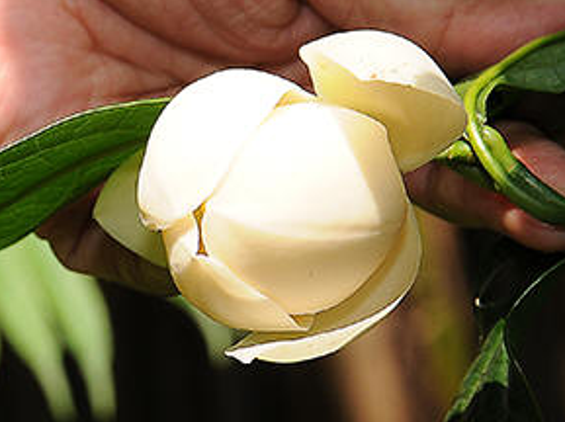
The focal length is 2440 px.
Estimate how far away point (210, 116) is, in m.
0.455
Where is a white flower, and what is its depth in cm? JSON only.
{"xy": [292, 194], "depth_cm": 45.6}
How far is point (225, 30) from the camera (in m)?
0.654
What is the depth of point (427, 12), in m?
0.589
